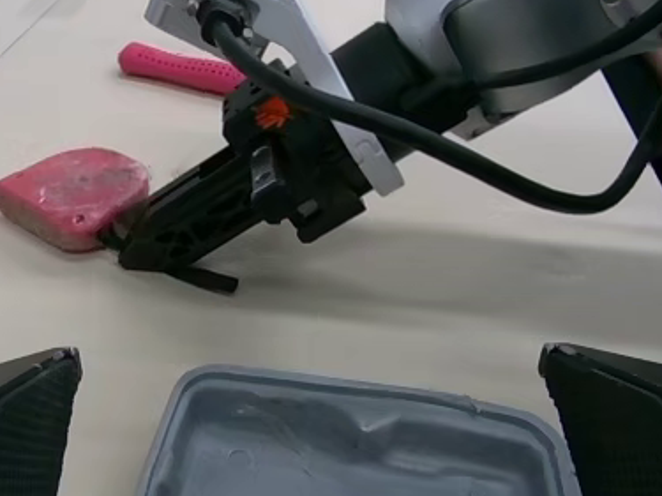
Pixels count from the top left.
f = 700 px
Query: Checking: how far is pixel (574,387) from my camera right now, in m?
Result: It's 0.096m away.
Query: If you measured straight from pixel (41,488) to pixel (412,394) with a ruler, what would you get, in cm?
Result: approx 15.0cm
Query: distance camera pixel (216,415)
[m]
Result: Maybe 0.219m.
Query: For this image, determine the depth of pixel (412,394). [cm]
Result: Roughly 21.8cm from the viewpoint.
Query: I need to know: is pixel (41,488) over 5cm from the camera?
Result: Yes.
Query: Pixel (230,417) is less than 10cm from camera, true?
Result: No.
